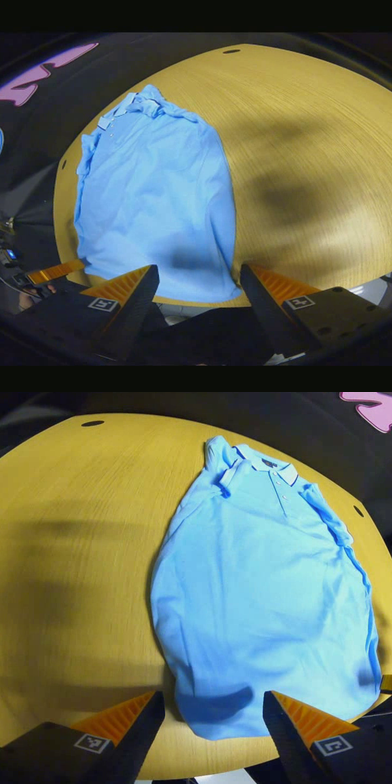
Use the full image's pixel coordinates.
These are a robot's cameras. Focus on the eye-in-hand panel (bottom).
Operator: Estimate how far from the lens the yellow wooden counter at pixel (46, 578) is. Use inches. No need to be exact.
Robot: Roughly 6in.
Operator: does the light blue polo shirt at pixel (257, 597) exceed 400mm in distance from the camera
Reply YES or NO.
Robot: NO.
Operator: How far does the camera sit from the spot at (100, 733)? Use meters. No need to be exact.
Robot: Roughly 0.07m.
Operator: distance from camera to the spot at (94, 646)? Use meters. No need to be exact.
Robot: Roughly 0.13m.
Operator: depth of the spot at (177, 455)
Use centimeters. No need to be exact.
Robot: Roughly 27cm.
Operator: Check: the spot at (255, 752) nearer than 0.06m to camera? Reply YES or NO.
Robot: NO.
